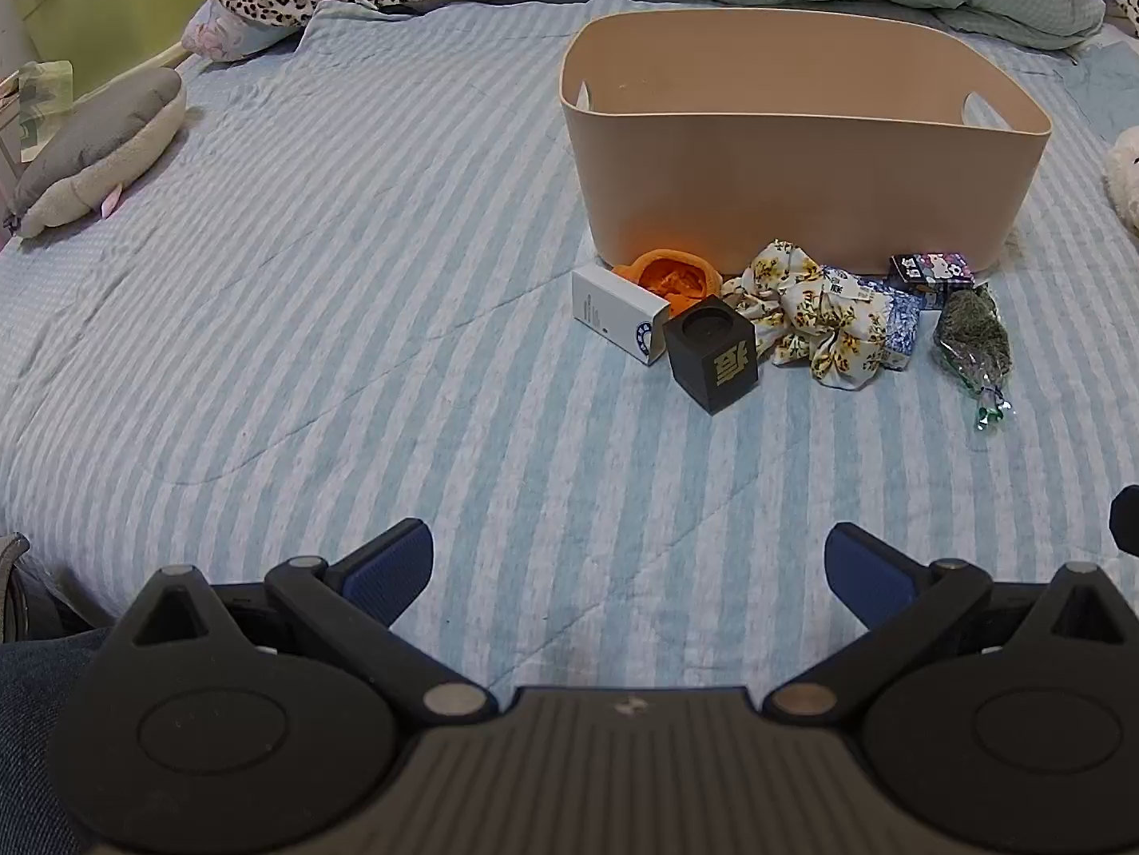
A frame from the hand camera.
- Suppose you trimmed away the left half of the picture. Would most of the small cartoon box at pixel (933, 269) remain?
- yes
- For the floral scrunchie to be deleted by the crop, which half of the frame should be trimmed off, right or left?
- right
